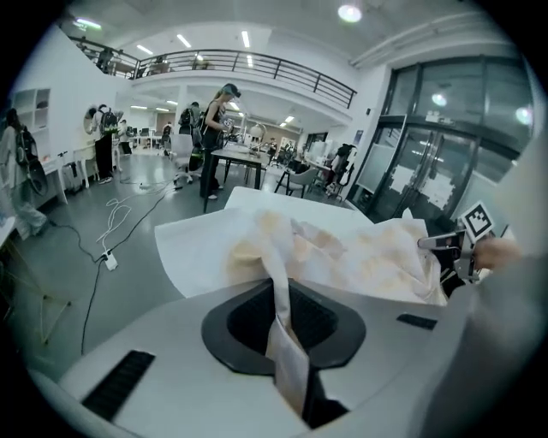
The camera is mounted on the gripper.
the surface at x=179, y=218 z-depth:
132.8 cm
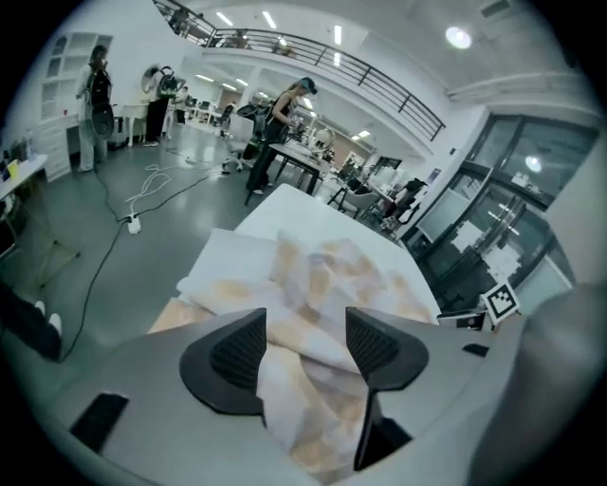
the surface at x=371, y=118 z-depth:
299.3 cm
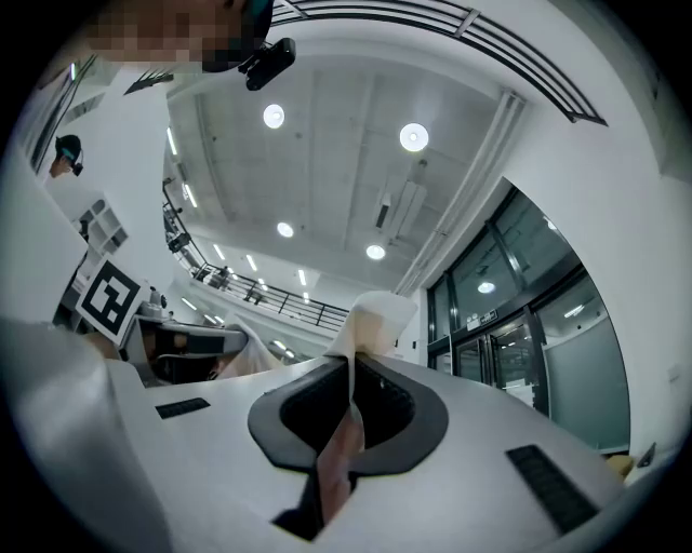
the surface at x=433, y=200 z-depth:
366.3 cm
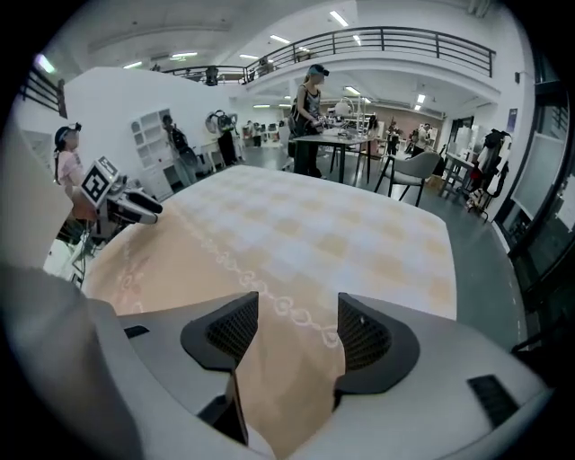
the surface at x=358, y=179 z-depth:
213.0 cm
